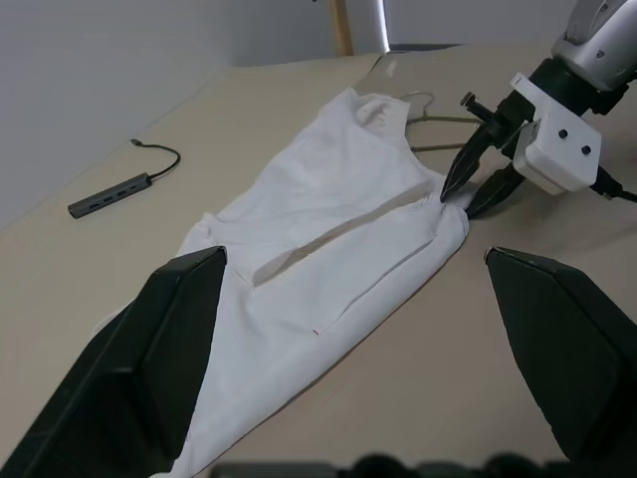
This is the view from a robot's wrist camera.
deeper of the spot at pixel (166,169) and the spot at pixel (375,249) - the spot at pixel (166,169)
3D dist the spot at pixel (195,219) to the spot at pixel (594,84) - 16.6 inches
the spot at pixel (254,75) camera distance - 35.2 inches
closer to camera (the spot at pixel (594,84) vs the spot at pixel (195,219)) - the spot at pixel (594,84)
Euclidean the spot at pixel (254,75)–the spot at pixel (166,169) - 15.6 inches
